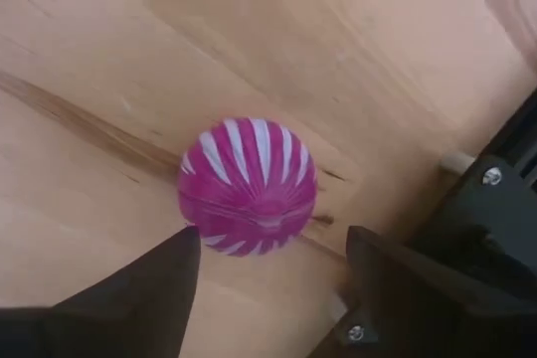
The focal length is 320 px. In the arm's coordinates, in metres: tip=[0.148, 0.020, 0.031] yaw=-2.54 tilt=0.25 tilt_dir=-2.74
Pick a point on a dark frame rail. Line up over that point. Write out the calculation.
Dark frame rail: at (519, 189)
Spot straight below the gripper: (270, 222)
Gap right in the image ≈ 0.147 m
Gap up in the image ≈ -0.011 m (measured in the arm's xy plane; from this camera angle, the point appears above the landing spot)
Image right, in the arm's axes = (cos(yaw), sin(yaw)) = (cos(-2.54), sin(-2.54)) = (-0.824, -0.566)
Image up, in the arm's axes = (-sin(yaw), cos(yaw)) = (0.566, -0.824)
Move = gap right × image right + gap up × image up = 0.147 × (-0.824, -0.566) + (-0.011) × (0.566, -0.824) = (-0.127, -0.074) m
Goal = tip + move = (0.148, 0.020) + (-0.127, -0.074) = (0.021, -0.054) m
Length of the move = √((-0.127)² + (-0.074)²) = 0.147 m
Lined up before moving (within 0.02 m)? 0.147 ≥ 0.02, so no
